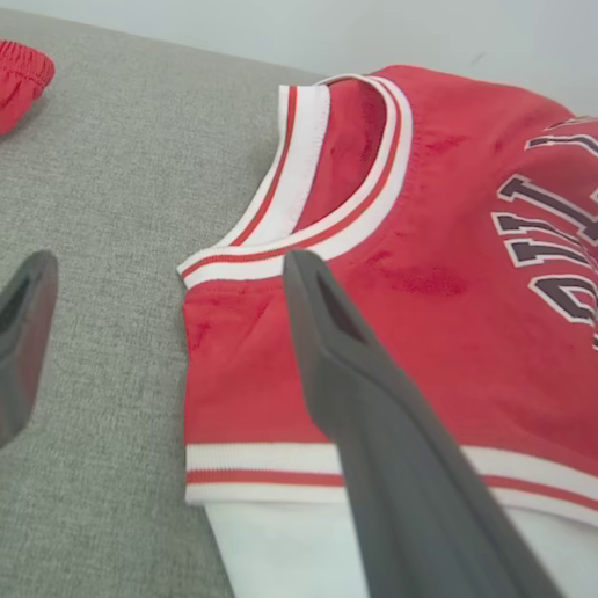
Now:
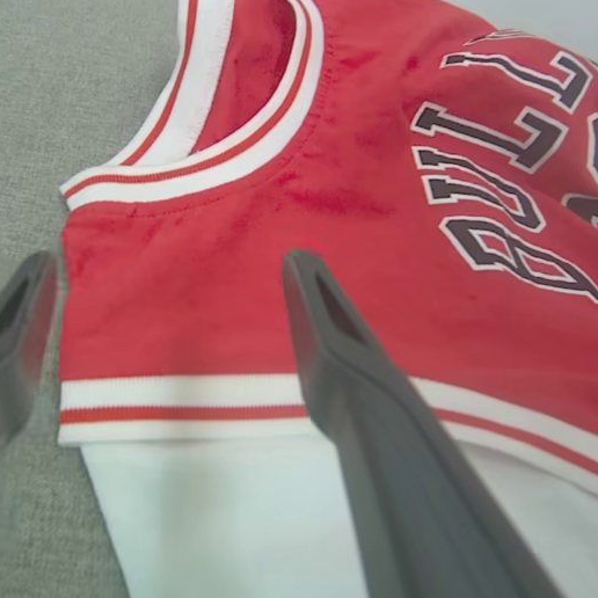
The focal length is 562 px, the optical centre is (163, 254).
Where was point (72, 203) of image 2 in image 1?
[189, 281]
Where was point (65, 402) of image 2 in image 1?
[190, 464]
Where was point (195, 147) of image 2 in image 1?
[296, 228]
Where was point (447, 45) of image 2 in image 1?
[529, 131]
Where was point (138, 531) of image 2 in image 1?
[265, 591]
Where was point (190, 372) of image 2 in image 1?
[306, 444]
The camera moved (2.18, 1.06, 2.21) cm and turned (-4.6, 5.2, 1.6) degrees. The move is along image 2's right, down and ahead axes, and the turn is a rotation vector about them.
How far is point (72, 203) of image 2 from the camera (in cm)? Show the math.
Match in image 1: (189, 281)
Lens distortion: small
Corrected for the turn = (189, 281) rotated by (4.6, -5.2, -1.6) degrees = (138, 236)
Disparity in x = 138 - 72 = 66 px
Pixels from centre = 138 - 163 = -25 px
Depth = (focal length × move right - pixels from centre × move ahead) / disparity = (562 × 2.18 - (-25) × 2.21) / 66 = (1225.16 - (-55.25)) / 66 = 1280.41 / 66 = 19.4 cm
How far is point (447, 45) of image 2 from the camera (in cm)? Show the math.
Match in image 1: (529, 131)
Lens distortion: too large to triangulate
Depth ≈ 24.0 cm
